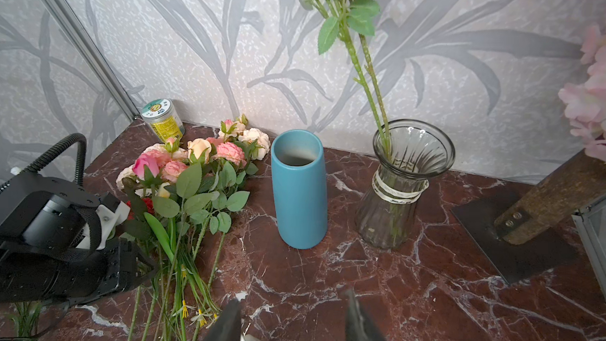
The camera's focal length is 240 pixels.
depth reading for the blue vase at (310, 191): 13.2 inches
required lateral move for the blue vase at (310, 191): right
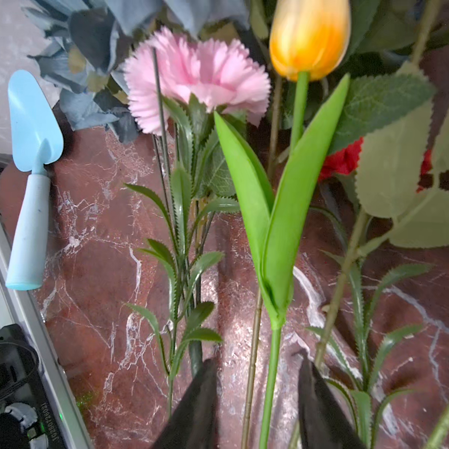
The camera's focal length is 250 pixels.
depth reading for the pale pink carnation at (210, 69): 4.4 inches
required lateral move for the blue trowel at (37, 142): left
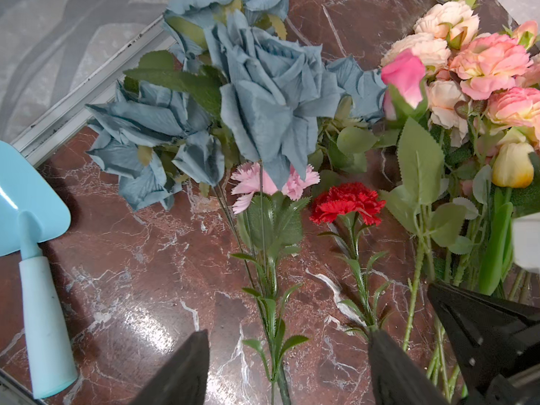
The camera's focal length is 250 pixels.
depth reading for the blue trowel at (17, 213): 8.4 inches
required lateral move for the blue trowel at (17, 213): left
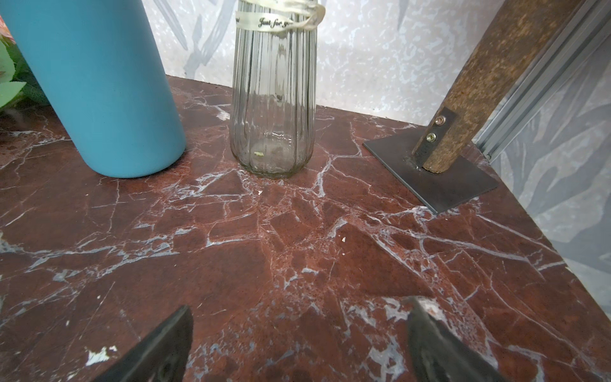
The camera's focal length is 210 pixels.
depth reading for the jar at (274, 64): 7.1 inches
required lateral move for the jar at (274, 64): left
